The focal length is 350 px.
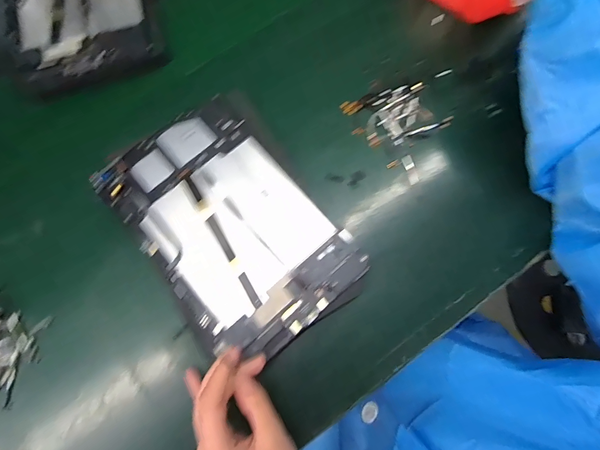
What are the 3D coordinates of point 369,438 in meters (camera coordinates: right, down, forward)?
(0.073, 0.222, 0.360)

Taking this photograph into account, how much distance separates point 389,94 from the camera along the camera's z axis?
1.292 feet

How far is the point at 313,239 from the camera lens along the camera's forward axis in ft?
1.08

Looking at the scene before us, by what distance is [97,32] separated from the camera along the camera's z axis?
379 mm

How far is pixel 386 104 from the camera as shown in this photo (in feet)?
1.28

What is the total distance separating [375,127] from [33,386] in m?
0.42

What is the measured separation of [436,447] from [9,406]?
37.8 cm

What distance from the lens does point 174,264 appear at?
321 mm

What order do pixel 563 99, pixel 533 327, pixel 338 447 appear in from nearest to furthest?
pixel 563 99
pixel 338 447
pixel 533 327

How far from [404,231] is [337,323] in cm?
11.9

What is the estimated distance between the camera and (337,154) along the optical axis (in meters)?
0.38

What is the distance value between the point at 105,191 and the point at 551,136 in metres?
0.42

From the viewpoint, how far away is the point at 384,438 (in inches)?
13.78

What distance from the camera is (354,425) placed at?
37.8 cm

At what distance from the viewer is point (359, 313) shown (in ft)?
1.19

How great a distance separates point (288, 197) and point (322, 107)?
4.94 inches

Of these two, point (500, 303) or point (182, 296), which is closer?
point (182, 296)

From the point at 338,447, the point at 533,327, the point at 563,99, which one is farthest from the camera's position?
the point at 533,327

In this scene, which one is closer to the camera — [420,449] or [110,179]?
[420,449]

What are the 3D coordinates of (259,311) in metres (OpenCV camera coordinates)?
(-0.037, 0.078, 0.312)

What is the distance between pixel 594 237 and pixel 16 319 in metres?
0.54

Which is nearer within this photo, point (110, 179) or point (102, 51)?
point (110, 179)

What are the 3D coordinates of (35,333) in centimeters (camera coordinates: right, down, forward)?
(-25.2, 10.3, 32.9)
